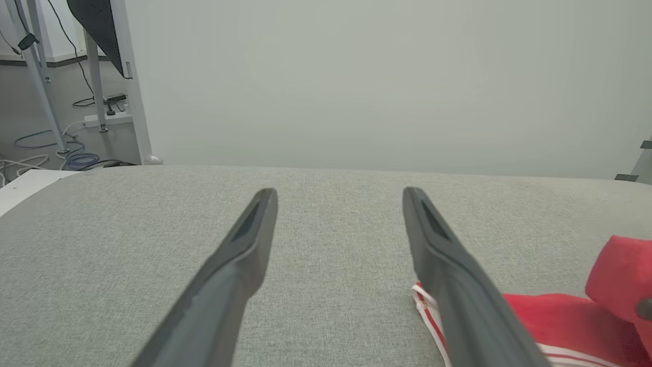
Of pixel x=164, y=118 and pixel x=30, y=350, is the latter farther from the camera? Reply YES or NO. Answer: NO
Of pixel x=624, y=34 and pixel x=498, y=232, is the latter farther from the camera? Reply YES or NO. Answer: NO
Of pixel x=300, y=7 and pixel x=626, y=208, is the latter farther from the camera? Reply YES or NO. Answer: NO
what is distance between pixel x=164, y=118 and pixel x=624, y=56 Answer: 100.0 cm
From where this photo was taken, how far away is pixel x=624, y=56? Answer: 63.4 cm
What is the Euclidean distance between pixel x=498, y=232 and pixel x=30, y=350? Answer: 45.2 cm
